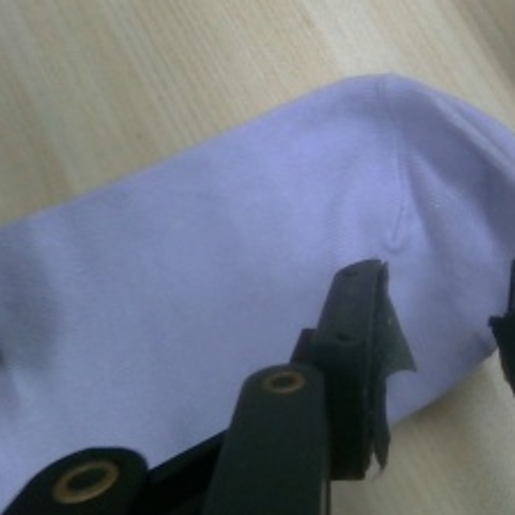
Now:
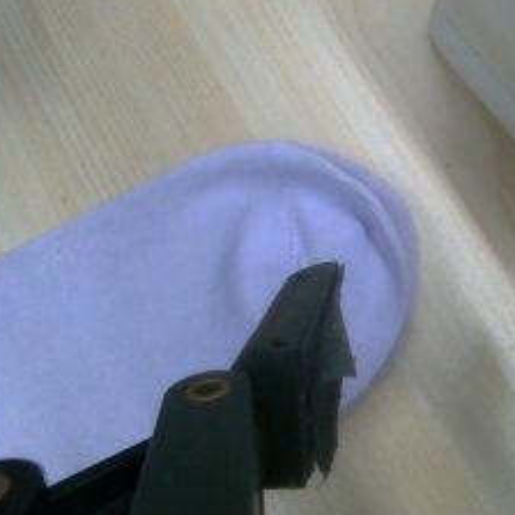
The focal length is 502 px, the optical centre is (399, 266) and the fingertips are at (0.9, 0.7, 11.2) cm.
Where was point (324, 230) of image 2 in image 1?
[438, 182]
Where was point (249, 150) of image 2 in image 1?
[360, 86]
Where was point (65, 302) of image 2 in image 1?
[156, 246]
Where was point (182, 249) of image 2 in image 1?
[285, 196]
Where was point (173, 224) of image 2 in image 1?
[275, 167]
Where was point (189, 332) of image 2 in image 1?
[294, 286]
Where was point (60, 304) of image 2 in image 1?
[151, 248]
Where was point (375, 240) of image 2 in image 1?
[497, 194]
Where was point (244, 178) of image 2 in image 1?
[354, 118]
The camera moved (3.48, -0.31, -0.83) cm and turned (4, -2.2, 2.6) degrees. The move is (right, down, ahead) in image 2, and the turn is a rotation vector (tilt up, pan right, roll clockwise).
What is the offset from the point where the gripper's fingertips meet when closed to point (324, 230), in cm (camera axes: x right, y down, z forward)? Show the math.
Same point in image 1: (438, 182)
Lens distortion: small
Corrected for the turn = (438, 182) rotated by (-4, 2.2, -2.6) degrees = (454, 215)
Shift in x = 454 - 324 = 130 px
Pixels from centre = 454 - 399 = 55 px
Depth = (focal length * move right - pixels from centre * move ahead) / shift = (502 * 3.48 - 55 * (-0.83)) / 130 = (1746.96 - (-45.65)) / 130 = 1792.61 / 130 = 13.8 cm
Right of the camera = (x - centre x) * depth / focal length = (324 - 399) * 13.8 / 502 = -2.1 cm
Down from the camera = (y - centre y) * depth / focal length = (230 - 266) * 13.8 / 502 = -1.0 cm
From the fingertips = (right, down, depth) - fingertips = (-2.1, -1.0, 13.8) - (0.9, 0.7, 11.2) = (-3.0, -1.7, 2.6) cm
Would closing now pinch that exact spot? no
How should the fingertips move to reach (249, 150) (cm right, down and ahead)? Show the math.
Same point in image 1: (360, 86)
Lens distortion: small
Corrected for the turn = (360, 86) rotated by (-4, 2.2, -2.6) degrees = (373, 126)
Shift in x = 373 - 249 = 124 px
Pixels from centre = 373 - 399 = -26 px
Depth = (focal length * move right - pixels from centre * move ahead) / shift = (502 * 3.48 - (-26) * (-0.83)) / 124 = (1746.96 - 21.58) / 124 = 1725.38 / 124 = 13.9 cm
Right of the camera = (x - centre x) * depth / focal length = (249 - 399) * 13.9 / 502 = -4.2 cm
Down from the camera = (y - centre y) * depth / focal length = (150 - 266) * 13.9 / 502 = -3.2 cm
From the fingertips = (right, down, depth) - fingertips = (-4.2, -3.2, 13.9) - (0.9, 0.7, 11.2) = (-5.1, -3.9, 2.7) cm
Would closing now pinch that exact spot? no
